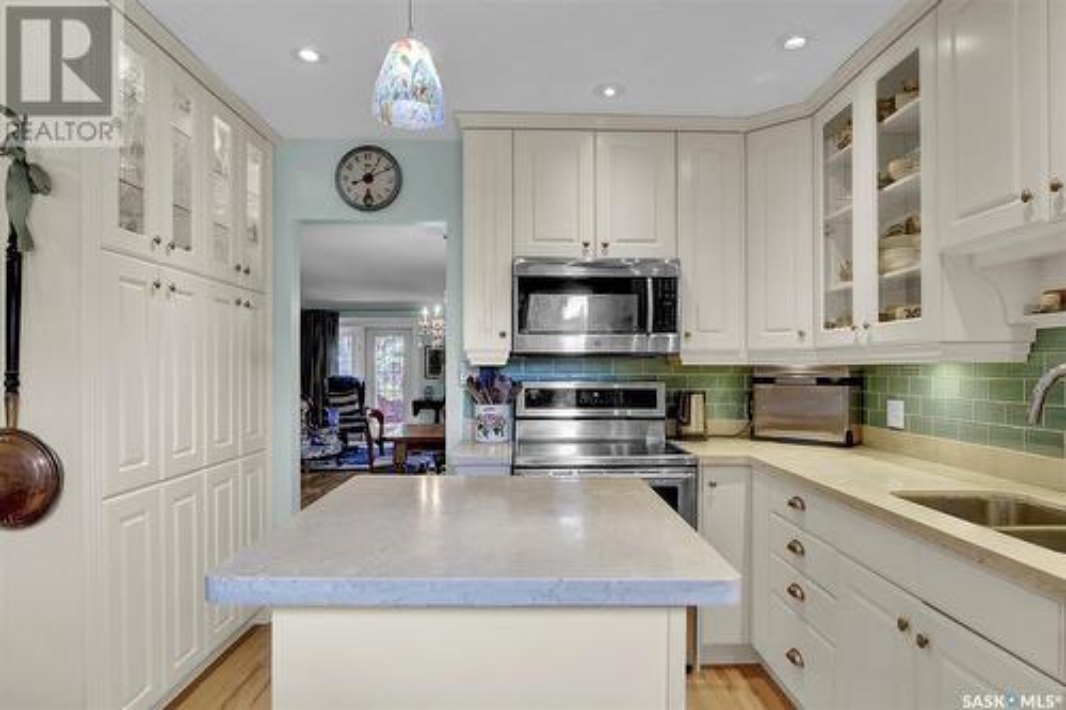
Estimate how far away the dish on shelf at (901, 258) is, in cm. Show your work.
Opposite edges: (879, 262), (919, 257)
Actual span ≈ 13.9 cm
Apparent span = √((919 − 879)² + (262 − 257)²) = 40 px
Focal length ≈ 580 px
Depth = focal length × actual span ÷ apparent span = 580 × 13.9 ÷ 40 = 201.6 cm
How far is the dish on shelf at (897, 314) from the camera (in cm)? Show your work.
Opposite edges: (878, 314), (921, 311)
Actual span ≈ 14.7 cm
Apparent span = √((921 − 878)² + (314 − 311)²) = 43 px
Depth = focal length × actual span ÷ apparent span = 580 × 14.7 ÷ 43 = 198.3 cm
